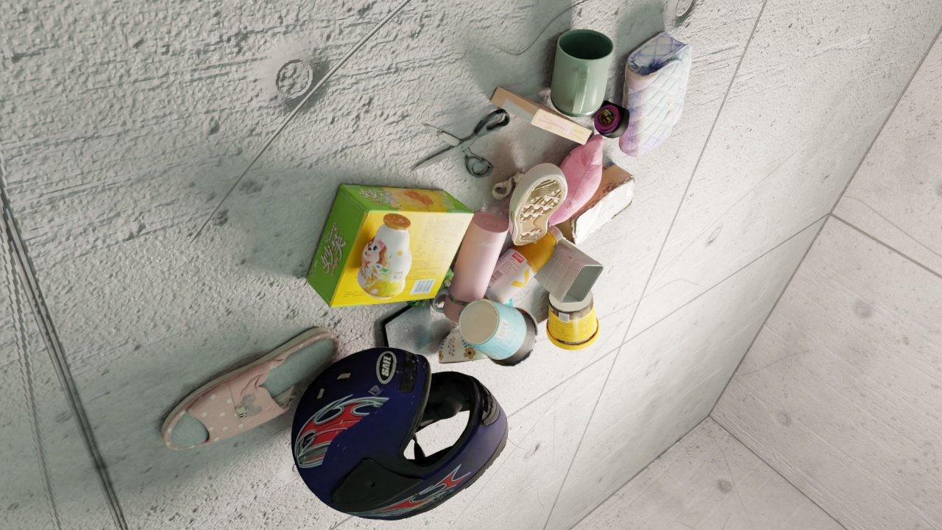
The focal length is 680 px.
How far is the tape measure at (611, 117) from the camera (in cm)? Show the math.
Edge pixels: (609, 101), (609, 137)
Real size ≈ 6.3 cm
Size in pixels = 137 - 101 = 36 px
Depth = focal length × real size / size in pixels = 680 × 6.3 / 36 = 119.0 cm
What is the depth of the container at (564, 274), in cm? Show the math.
Edge pixels: (548, 260), (590, 291)
Real size ≈ 10.1 cm
Size in pixels = √((590 - 548)² + (291 - 260)²) = 52 px
Depth = focal length × real size / size in pixels = 680 × 10.1 / 52 = 132.1 cm
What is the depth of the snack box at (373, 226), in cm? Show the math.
Edge pixels: (317, 245), (460, 245)
Real size ≈ 20.3 cm
Size in pixels = 460 - 317 = 143 px
Depth = focal length × real size / size in pixels = 680 × 20.3 / 143 = 96.5 cm
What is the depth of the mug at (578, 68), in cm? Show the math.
Edge pixels: (587, 29), (575, 117)
Real size ≈ 13.1 cm
Size in pixels = √((587 - 575)² + (117 - 29)²) = 89 px
Depth = focal length × real size / size in pixels = 680 × 13.1 / 89 = 100.1 cm
